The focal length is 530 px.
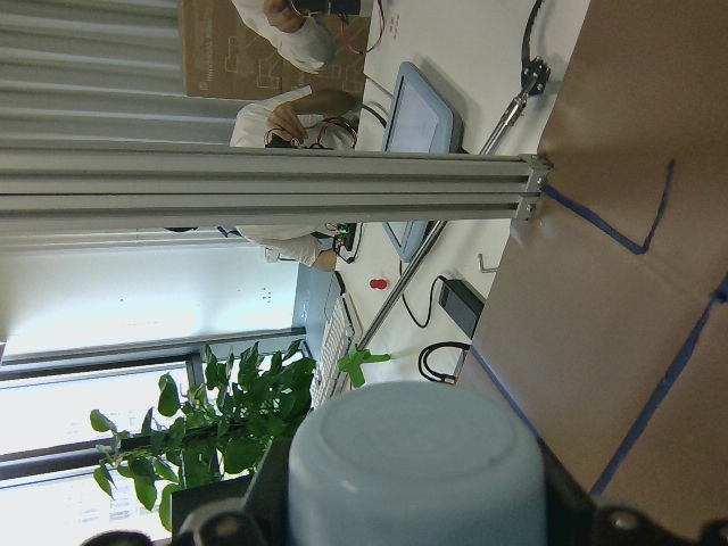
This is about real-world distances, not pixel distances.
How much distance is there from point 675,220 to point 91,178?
457 mm

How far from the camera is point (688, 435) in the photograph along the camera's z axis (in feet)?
1.401

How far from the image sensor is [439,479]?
103mm

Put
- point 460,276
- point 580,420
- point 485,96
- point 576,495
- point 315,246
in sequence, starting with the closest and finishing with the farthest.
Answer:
1. point 576,495
2. point 580,420
3. point 485,96
4. point 460,276
5. point 315,246

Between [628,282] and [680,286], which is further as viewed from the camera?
[628,282]

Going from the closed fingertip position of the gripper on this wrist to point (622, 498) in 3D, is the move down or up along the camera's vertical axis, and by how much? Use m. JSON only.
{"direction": "down", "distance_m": 0.153}

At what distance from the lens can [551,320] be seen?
1.854ft

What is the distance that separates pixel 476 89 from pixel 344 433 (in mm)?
754

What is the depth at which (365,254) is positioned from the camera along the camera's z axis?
1.204 meters

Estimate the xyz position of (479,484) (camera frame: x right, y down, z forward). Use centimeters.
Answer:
(2.2, 4.1, 10.3)

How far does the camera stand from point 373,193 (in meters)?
0.487

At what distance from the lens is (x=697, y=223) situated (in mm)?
410

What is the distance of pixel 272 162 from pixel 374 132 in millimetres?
720

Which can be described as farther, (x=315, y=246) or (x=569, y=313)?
(x=315, y=246)

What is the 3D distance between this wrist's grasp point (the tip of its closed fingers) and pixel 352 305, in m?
1.134

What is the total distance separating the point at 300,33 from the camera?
1.348 meters

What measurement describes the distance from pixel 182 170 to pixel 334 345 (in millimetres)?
984

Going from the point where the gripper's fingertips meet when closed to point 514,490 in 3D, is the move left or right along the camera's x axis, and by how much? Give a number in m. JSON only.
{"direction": "right", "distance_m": 0.018}

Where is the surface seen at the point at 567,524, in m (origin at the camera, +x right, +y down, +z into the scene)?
(0.045, 0.056, 0.118)

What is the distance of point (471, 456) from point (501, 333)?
0.555m

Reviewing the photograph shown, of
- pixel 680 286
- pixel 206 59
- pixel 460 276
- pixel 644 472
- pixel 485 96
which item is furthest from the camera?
pixel 206 59

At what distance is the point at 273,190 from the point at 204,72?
249.3cm

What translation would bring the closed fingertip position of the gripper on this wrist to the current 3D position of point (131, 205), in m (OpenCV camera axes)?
(-0.195, -0.110, 0.252)

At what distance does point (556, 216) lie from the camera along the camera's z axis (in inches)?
21.51

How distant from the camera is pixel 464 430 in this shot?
121 mm

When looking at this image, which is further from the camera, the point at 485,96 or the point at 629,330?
the point at 485,96

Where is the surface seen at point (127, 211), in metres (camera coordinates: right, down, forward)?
(-0.187, -0.049, 0.415)
